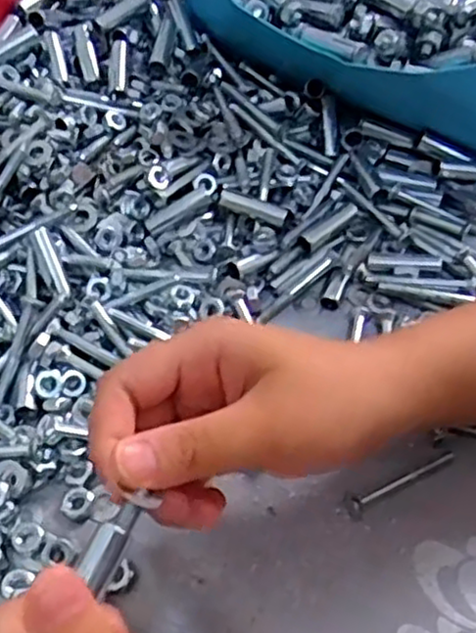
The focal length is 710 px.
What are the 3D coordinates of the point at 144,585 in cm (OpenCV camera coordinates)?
(-3.9, 11.1, 29.6)

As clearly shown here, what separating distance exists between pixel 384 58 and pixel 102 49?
177 mm

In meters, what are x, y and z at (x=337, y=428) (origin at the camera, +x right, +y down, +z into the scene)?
(0.034, 0.038, 0.246)

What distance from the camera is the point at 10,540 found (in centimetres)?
30.4

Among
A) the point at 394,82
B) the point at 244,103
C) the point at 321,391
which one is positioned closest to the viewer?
the point at 321,391

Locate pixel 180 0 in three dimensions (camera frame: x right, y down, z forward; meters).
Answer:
(-0.037, -0.205, 0.451)

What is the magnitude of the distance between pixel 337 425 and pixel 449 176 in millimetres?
225

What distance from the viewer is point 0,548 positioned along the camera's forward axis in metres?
0.30

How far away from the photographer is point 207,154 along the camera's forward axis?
0.41 meters

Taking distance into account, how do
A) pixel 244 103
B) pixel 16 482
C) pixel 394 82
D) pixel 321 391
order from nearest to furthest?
pixel 321 391 < pixel 16 482 < pixel 394 82 < pixel 244 103

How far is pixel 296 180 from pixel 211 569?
217 millimetres

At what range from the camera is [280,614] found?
0.29 metres

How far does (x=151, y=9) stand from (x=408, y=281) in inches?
9.67

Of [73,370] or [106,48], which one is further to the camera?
[106,48]

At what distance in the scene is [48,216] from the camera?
0.38 metres

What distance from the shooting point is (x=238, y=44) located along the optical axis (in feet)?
1.45

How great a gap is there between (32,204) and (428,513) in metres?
0.26

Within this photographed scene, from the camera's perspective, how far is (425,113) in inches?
15.73

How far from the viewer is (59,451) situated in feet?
1.06

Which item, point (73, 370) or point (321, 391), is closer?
point (321, 391)

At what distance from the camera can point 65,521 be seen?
1.024 ft

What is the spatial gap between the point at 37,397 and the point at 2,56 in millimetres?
212

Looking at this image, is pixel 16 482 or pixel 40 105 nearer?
pixel 16 482
